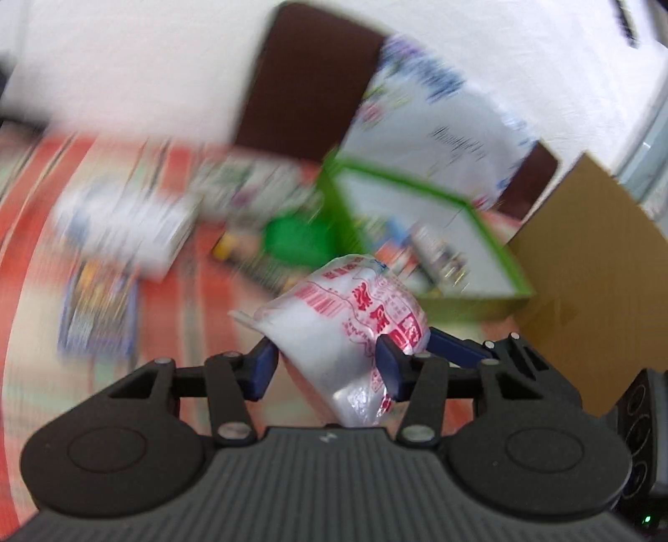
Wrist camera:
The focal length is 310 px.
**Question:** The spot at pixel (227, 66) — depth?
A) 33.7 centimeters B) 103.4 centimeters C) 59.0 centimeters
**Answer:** A

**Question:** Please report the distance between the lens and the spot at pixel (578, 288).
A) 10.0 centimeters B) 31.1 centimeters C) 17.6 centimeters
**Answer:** B

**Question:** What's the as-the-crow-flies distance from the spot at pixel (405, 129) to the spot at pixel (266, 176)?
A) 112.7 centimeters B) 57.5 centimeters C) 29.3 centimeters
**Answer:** C

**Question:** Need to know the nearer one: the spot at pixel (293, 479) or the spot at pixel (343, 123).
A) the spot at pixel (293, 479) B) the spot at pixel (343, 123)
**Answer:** A

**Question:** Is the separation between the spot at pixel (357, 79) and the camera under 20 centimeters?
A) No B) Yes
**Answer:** A

